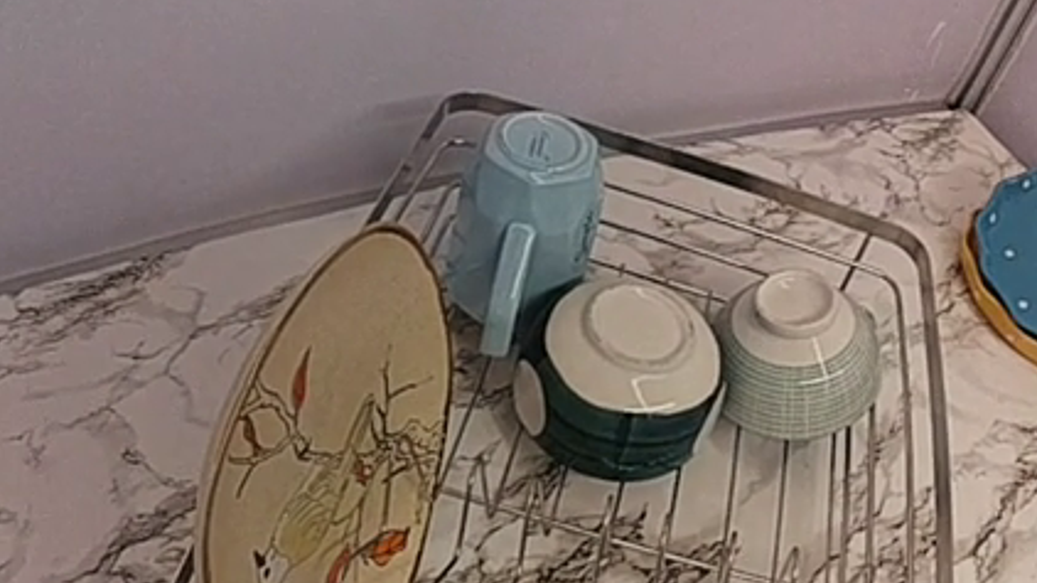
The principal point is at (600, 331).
Locate the pale blue mug in 3D relative to the camera. Output x, y, z in inches, where the axes are x right, y down, z forward.
(-1.5, -2.3, 16.4)

